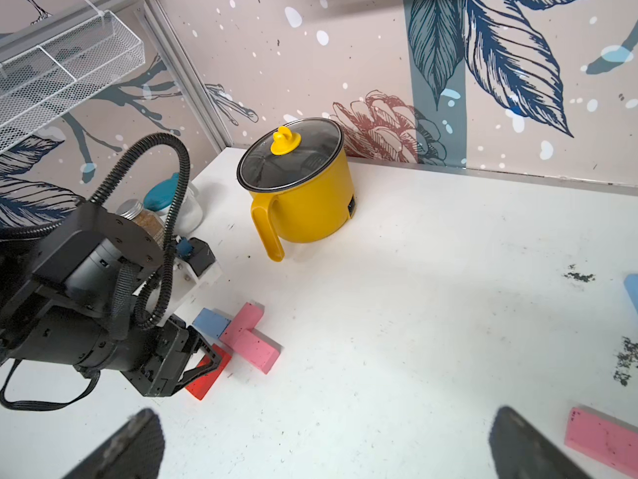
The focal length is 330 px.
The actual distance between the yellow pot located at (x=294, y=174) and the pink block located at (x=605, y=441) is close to 16.0 inches.
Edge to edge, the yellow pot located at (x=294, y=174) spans 6.0 inches.
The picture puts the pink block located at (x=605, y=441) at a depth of 10.7 inches.
